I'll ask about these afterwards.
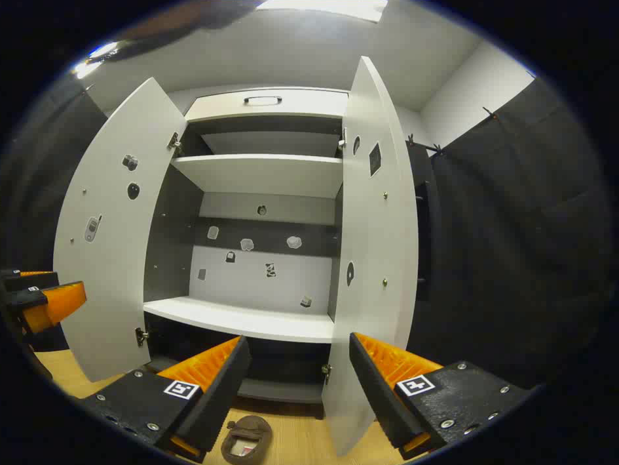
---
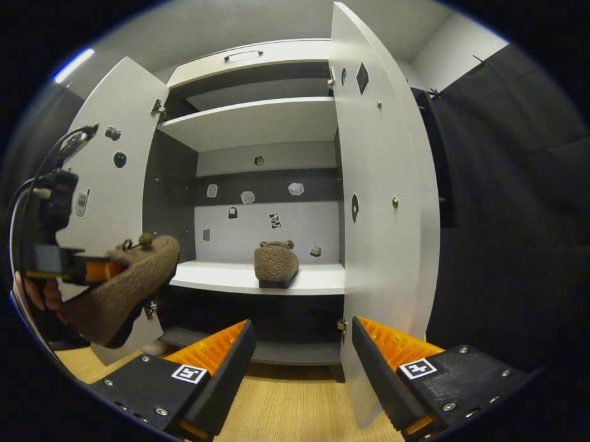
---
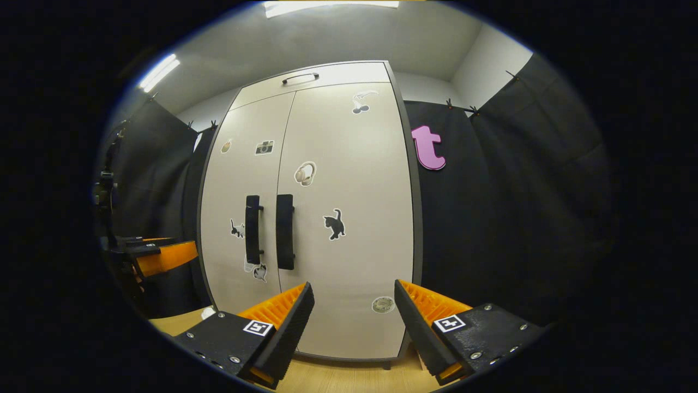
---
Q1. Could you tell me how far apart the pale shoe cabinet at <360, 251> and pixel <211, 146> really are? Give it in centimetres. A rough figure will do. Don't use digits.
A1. forty-nine centimetres

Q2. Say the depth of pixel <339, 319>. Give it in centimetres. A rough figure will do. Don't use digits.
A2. twenty-six centimetres

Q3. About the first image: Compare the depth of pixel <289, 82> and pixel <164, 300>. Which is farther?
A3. pixel <289, 82>

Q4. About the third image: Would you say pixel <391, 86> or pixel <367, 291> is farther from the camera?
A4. pixel <391, 86>

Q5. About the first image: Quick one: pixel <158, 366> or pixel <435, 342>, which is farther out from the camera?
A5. pixel <435, 342>

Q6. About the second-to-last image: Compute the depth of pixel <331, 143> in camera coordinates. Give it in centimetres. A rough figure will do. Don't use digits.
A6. sixty-five centimetres

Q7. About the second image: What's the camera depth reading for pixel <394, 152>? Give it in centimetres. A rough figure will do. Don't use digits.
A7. fourteen centimetres

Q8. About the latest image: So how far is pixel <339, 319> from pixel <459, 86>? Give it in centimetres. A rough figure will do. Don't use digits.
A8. two hundred thirty-three centimetres

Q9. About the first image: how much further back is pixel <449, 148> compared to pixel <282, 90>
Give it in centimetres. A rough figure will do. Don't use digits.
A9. thirty-seven centimetres

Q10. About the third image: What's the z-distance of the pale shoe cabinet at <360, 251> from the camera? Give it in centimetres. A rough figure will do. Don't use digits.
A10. twenty-eight centimetres

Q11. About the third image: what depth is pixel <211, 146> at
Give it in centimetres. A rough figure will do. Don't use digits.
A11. thirty-five centimetres

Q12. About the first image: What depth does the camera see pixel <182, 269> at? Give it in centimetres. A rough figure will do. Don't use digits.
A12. sixty-one centimetres

